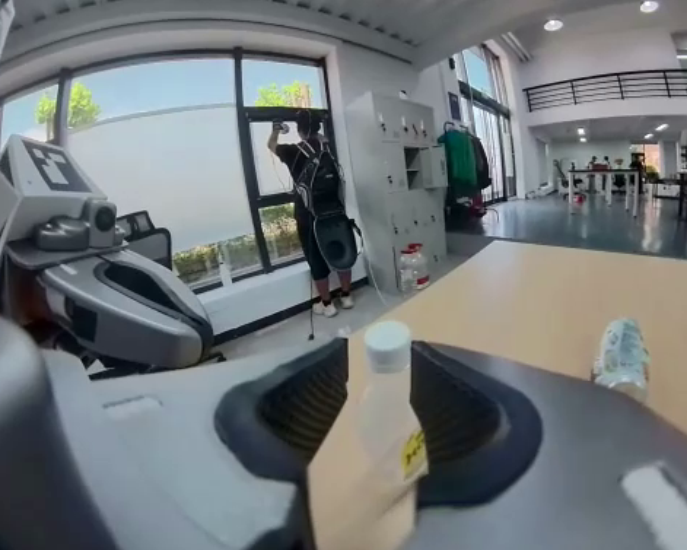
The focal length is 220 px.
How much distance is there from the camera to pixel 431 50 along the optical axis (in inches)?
67.24

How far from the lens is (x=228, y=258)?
2.014 m

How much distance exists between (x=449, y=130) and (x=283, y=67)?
6.841ft

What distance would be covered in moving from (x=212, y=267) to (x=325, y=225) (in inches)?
46.88

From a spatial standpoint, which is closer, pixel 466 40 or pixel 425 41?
pixel 466 40

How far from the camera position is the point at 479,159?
7.599 ft

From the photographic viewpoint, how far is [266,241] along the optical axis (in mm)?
2099

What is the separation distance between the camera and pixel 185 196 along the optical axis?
168.9 centimetres

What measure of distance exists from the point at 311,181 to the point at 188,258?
1.346 metres

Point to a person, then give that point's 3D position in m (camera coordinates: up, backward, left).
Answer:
[314,219], at (0.407, -1.608, 0.224)

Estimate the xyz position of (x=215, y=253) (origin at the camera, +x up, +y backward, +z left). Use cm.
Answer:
(17.1, -194.3, 119.2)

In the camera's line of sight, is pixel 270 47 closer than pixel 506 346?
No

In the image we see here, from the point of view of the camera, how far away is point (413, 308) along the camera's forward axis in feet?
1.520

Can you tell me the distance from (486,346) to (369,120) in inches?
74.68

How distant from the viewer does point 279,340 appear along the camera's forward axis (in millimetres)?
1819

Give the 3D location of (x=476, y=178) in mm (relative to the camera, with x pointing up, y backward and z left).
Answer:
(1198, -2289, -1675)

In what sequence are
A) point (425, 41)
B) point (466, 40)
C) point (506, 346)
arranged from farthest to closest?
point (425, 41) > point (466, 40) > point (506, 346)

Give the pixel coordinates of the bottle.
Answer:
(384, 415)

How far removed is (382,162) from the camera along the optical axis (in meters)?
1.642
